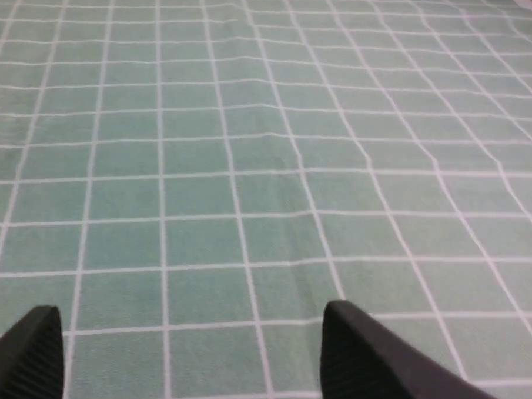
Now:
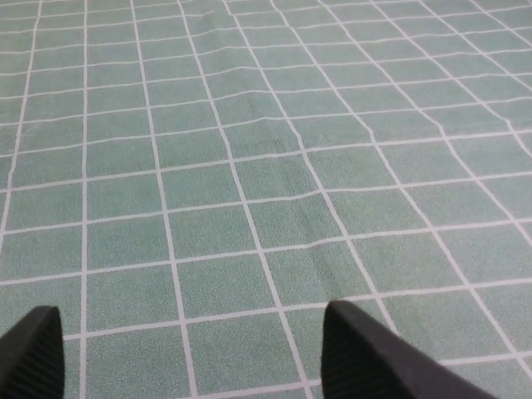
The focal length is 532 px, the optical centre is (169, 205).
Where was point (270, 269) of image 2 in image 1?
[254, 283]
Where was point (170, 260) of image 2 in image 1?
[161, 266]
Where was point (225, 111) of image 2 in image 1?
[233, 122]
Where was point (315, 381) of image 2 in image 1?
[281, 393]
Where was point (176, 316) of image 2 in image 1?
[160, 322]
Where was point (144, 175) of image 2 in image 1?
[147, 180]
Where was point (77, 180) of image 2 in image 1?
[82, 178]
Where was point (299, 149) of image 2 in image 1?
[298, 168]
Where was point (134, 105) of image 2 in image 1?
[147, 106]
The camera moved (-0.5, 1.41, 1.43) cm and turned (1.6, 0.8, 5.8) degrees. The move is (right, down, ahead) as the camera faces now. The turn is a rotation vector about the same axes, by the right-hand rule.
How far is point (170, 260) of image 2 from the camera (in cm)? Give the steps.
Same point in image 1: (161, 266)
Lens distortion: small
Corrected for the turn = (161, 266) rotated by (-1.6, -0.8, -5.8) degrees = (161, 282)
Disparity in y = 282 - 260 = 22 px
Pixels from centre = 282 - 205 = 77 px
Depth = (focal length · move down - pixels from centre · move ahead) / disparity = (532 · 1.41 - 77 · 1.43) / 22 = (750.12 - 110.11) / 22 = 640.01 / 22 = 29.1 cm
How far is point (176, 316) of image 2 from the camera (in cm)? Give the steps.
Same point in image 1: (160, 322)
Lens distortion: small
Corrected for the turn = (160, 322) rotated by (-1.6, -0.8, -5.8) degrees = (165, 338)
Disparity in y = 338 - 316 = 22 px
Pixels from centre = 338 - 205 = 133 px
Depth = (focal length · move down - pixels from centre · move ahead) / disparity = (532 · 1.41 - 133 · 1.43) / 22 = (750.12 - 190.19) / 22 = 559.93 / 22 = 25.5 cm
